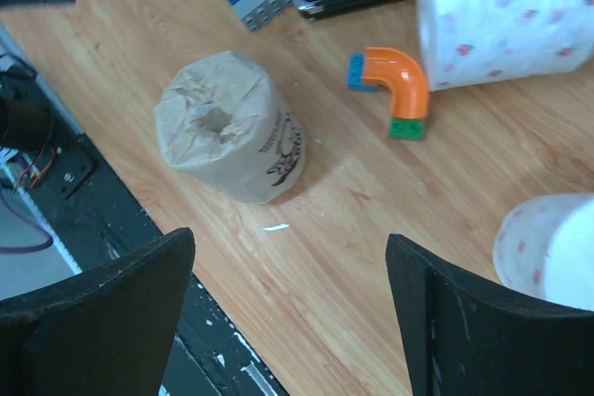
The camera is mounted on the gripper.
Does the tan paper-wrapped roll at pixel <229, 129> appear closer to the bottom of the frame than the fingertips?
No.
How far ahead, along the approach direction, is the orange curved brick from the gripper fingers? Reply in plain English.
Approximately 0.227 m.
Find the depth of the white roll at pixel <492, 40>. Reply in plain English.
Close to 0.265 m.
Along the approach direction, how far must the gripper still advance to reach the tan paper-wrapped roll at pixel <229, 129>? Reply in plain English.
Roughly 0.129 m.
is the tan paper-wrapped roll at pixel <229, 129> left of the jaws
yes
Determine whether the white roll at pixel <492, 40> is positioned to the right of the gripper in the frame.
yes
